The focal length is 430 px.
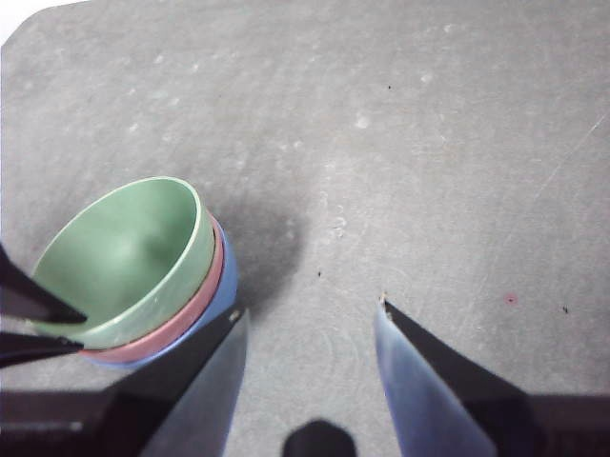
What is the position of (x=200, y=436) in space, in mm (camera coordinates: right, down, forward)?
(-23, 43, 89)

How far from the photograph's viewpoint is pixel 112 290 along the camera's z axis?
38.5 centimetres

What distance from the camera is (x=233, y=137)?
51.8cm

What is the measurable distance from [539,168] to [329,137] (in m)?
0.210

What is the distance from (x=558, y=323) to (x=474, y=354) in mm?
64

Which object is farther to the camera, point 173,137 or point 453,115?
point 173,137

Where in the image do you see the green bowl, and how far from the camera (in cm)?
[124, 253], 39.6 cm

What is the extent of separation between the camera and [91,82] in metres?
0.671

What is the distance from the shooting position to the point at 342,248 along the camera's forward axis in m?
0.397

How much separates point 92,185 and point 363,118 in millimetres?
345

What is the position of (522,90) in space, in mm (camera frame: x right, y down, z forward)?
(211, -137, 433)

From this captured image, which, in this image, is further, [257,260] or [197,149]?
[197,149]

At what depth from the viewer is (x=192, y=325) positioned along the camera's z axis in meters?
0.316

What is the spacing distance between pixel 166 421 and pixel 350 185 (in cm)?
37.4

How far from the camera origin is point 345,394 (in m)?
0.332

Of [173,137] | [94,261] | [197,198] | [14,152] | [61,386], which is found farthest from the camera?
[14,152]

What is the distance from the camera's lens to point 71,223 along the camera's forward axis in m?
0.359

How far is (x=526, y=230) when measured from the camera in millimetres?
357
